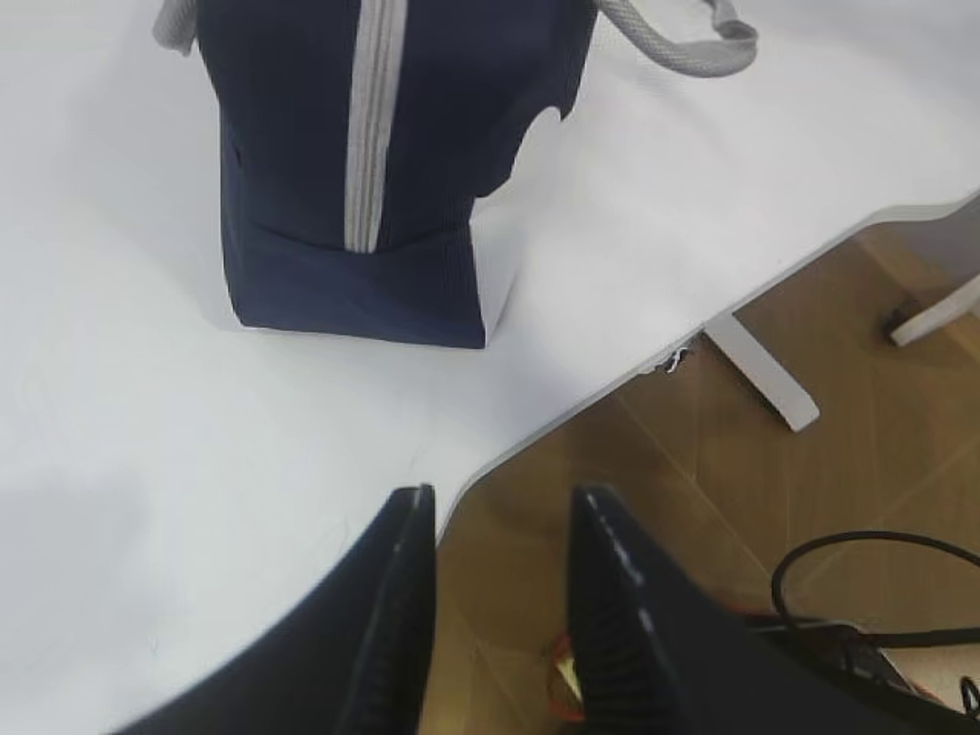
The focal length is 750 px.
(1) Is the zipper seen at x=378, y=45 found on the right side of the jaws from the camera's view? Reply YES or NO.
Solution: NO.
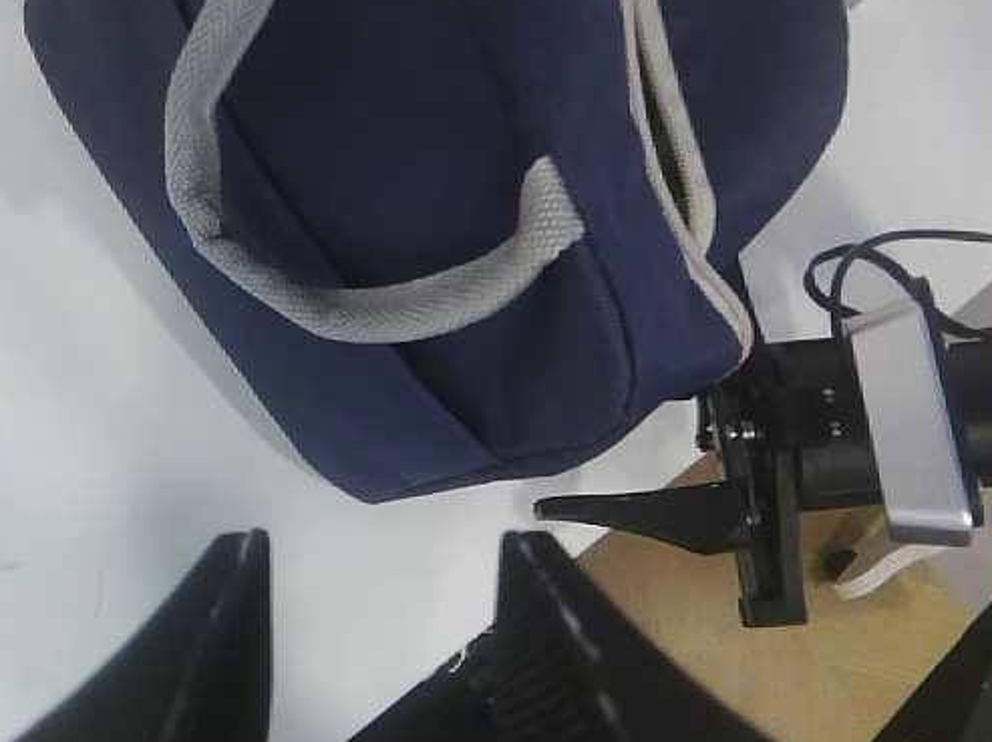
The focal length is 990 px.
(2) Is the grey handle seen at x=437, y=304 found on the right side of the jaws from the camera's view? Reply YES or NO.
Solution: YES.
